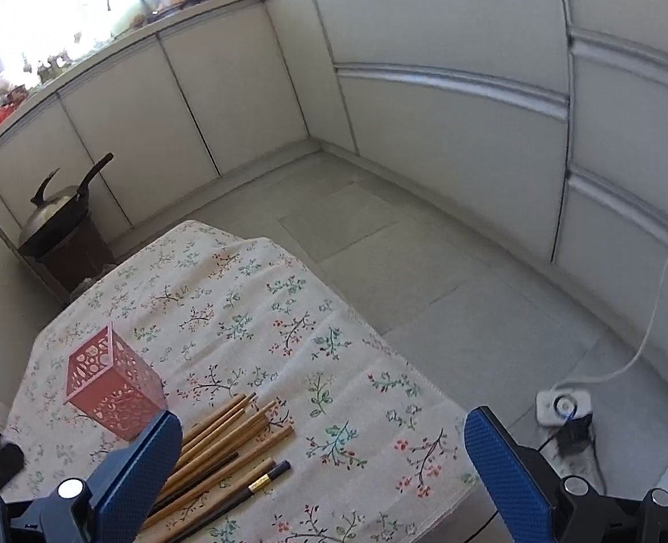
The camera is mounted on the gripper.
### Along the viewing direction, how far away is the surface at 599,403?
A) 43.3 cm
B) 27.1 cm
A)

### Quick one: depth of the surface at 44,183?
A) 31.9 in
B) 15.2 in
A)

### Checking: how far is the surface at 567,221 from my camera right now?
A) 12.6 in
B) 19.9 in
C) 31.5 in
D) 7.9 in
B)

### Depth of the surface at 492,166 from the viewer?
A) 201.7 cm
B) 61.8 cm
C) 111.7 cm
B)

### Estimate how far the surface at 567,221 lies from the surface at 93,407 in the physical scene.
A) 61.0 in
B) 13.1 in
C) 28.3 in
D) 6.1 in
C)

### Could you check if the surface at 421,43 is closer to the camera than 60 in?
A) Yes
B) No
A)

